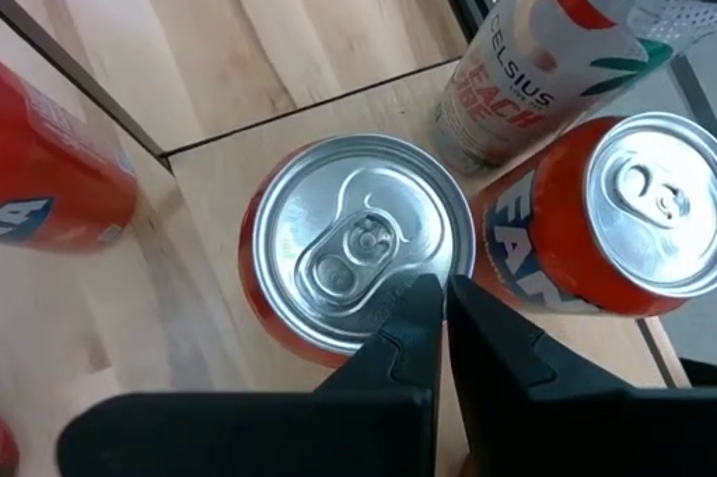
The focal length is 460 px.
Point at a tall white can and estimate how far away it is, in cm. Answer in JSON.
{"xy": [581, 30], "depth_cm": 12.1}
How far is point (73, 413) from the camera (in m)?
0.234
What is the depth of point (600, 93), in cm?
14.3
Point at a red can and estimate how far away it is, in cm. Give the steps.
Pixel: (612, 223)
Edges: (604, 117), (615, 313)
Apparent span = sqrt((615 - 604)^2 + (313 - 117)^2) = 196 px
True span: about 5.8 cm
Depth = focal length * true span / apparent span = 460 * 5.8 / 196 = 13.6 cm
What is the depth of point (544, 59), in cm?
13.9
